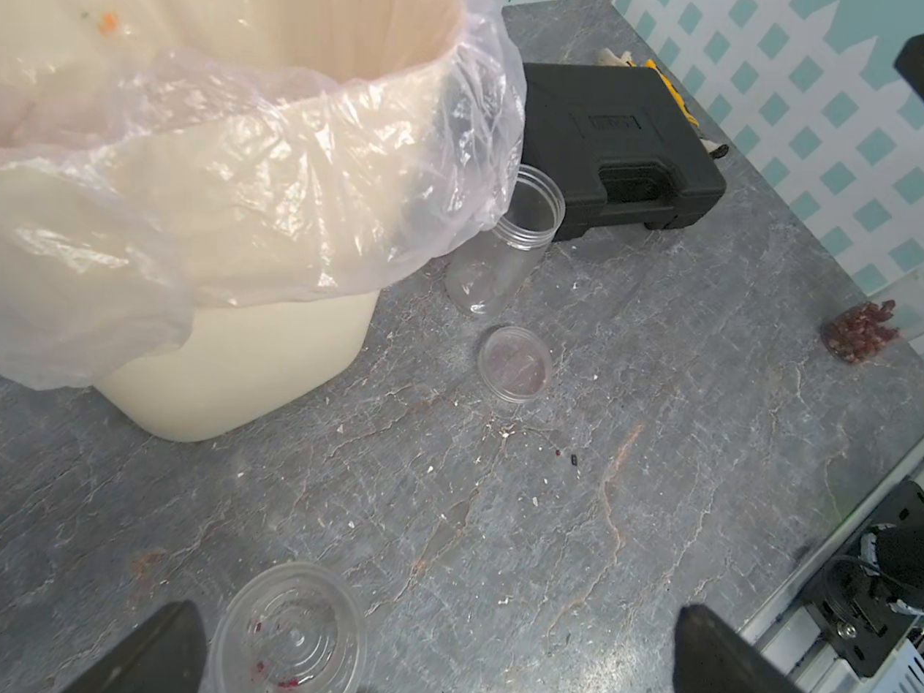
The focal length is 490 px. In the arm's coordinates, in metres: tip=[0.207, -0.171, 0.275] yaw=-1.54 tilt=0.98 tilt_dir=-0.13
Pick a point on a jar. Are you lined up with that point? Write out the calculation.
Jar: at (493, 262)
Where the gripper would land if lowered vertically: (342, 635)
Gap right in the image ≈ 0.092 m
Gap up in the image ≈ 0.242 m
Image right, in the arm's axes = (cos(yaw), sin(yaw)) = (cos(-1.54), sin(-1.54)) = (0.031, -1.000)
Image up, in the arm's axes = (-sin(yaw), cos(yaw)) = (1.000, 0.031)
Move = gap right × image right + gap up × image up = 0.092 × (0.031, -1.000) + 0.242 × (1.000, 0.031) = (0.245, -0.084) m
Target = tip + move = (0.207, -0.171) + (0.245, -0.084) = (0.452, -0.255) m
Length of the move = √(0.245² + (-0.084)²) = 0.259 m
Lined up (within 0.02 m)? 0.259 ≥ 0.02, so no
